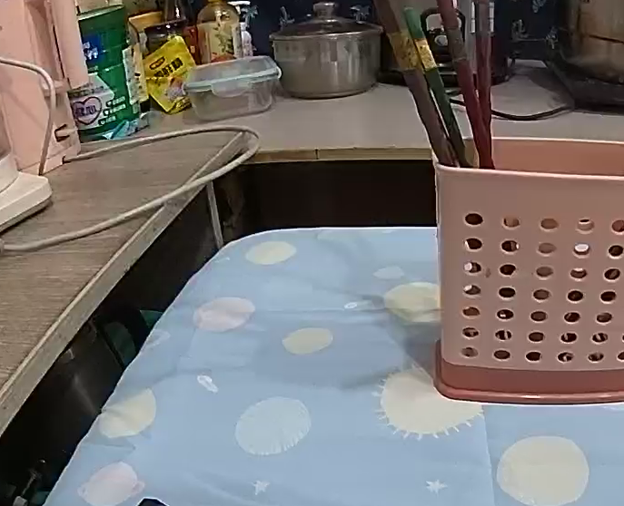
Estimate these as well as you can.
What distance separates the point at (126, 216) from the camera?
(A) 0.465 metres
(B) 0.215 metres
A
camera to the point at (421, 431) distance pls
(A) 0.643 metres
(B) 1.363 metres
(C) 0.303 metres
C
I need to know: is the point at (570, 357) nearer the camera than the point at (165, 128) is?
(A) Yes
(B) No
A
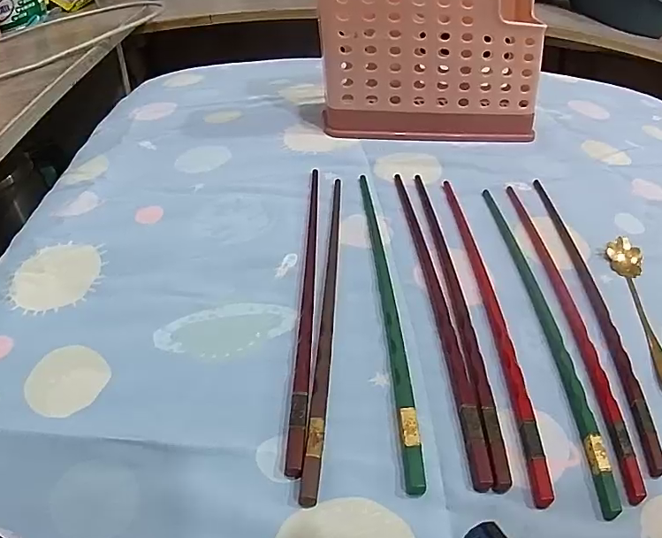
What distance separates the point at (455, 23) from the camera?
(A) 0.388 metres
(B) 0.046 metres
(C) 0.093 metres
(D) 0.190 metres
A
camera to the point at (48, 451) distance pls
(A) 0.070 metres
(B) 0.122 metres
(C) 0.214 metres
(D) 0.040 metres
C
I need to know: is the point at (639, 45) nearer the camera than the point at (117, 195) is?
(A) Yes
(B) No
B
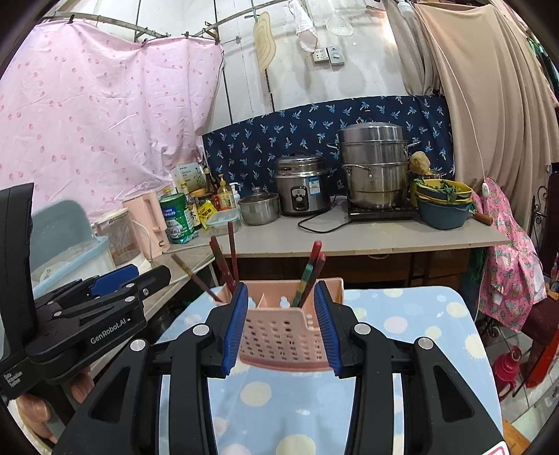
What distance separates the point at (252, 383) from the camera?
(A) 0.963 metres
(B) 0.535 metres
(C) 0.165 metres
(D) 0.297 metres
D
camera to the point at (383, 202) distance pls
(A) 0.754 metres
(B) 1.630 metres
A
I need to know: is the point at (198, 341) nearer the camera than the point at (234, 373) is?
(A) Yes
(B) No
A
